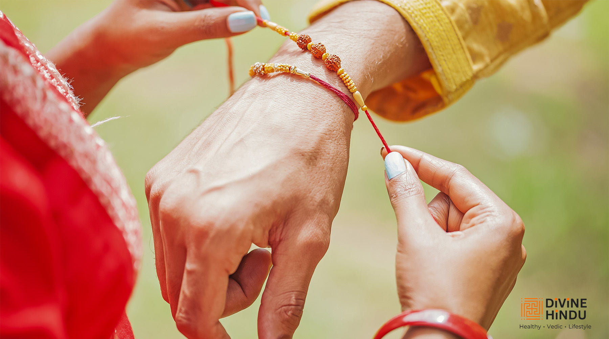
How distant is the rakhi bracelet @ x=321, y=55 from the spot at pixel x=178, y=224?
A. 11.2cm B. 22.7cm
A

The rakhi bracelet @ x=321, y=55: less than 10cm from camera?
A. No B. Yes
A

What is the distance between the camera and the spot at pixel x=178, y=224?
A. 21.8cm B. 30.9cm
A

